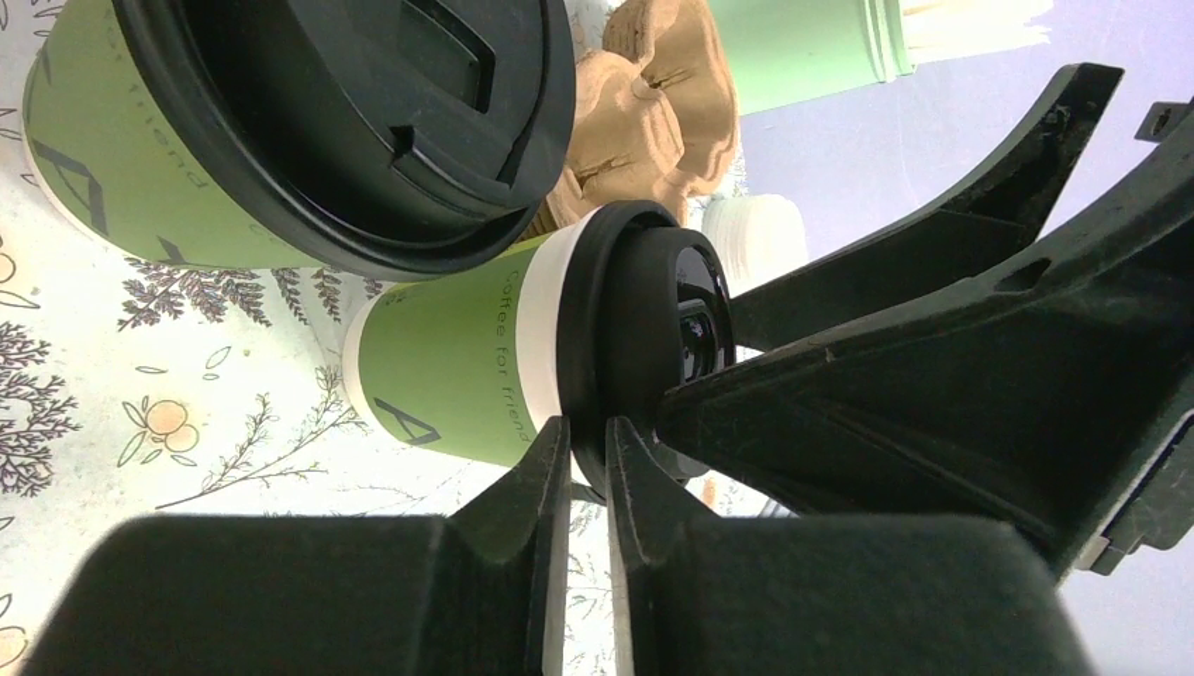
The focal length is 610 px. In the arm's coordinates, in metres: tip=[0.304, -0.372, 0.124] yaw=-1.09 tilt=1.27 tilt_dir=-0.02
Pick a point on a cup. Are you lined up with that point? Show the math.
Cup: pixel (582, 324)
Spot straight below the gripper: (591, 421)
Offset right in the picture ≈ -0.010 m
Offset up in the picture ≈ 0.022 m
Picture right, in the arm's axes = (cos(yaw), sin(yaw)) = (cos(-1.09), sin(-1.09)) = (0.462, -0.887)
Picture up, in the arm's axes = (-sin(yaw), cos(yaw)) = (0.887, 0.462)
Move = offset right × picture right + offset up × picture up = -0.010 × (0.462, -0.887) + 0.022 × (0.887, 0.462) = (0.015, 0.019) m
New position = tip + move = (0.304, -0.372) + (0.015, 0.019) = (0.319, -0.353) m
Distance to move = √(0.015² + 0.019²) = 0.024 m
Lined up (within 0.02 m)? 0.024 ≥ 0.02, so no
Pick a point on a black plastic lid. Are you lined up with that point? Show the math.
Black plastic lid: pixel (371, 113)
Spot straight below the gripper: (591, 421)
Offset right in the picture ≈ -0.075 m
Offset up in the picture ≈ 0.042 m
Picture right, in the arm's axes = (cos(yaw), sin(yaw)) = (cos(-1.09), sin(-1.09)) = (0.462, -0.887)
Picture up, in the arm's axes = (-sin(yaw), cos(yaw)) = (0.887, 0.462)
Move = offset right × picture right + offset up × picture up = -0.075 × (0.462, -0.887) + 0.042 × (0.887, 0.462) = (0.003, 0.086) m
New position = tip + move = (0.304, -0.372) + (0.003, 0.086) = (0.307, -0.286) m
Distance to move = √(0.003² + 0.086²) = 0.086 m
Lined up (within 0.02 m)? 0.086 ≥ 0.02, so no
